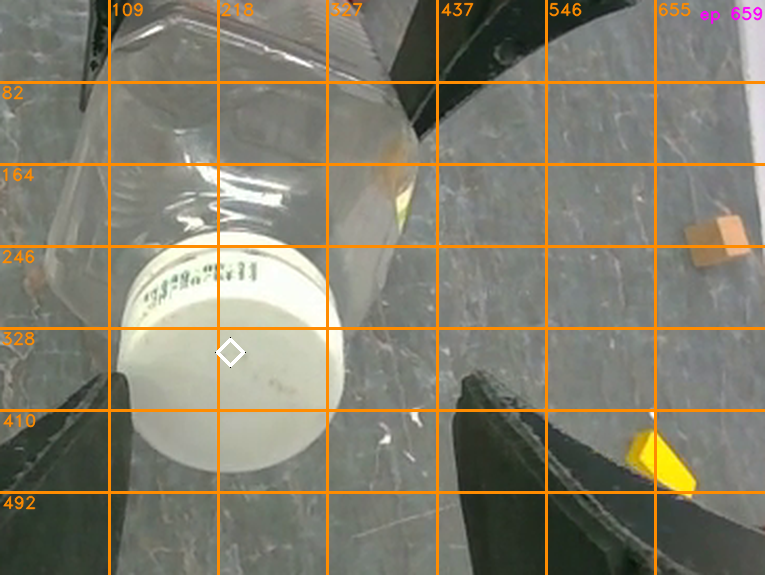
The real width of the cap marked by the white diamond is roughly 38 millimetres.
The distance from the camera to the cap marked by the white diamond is 153 millimetres.
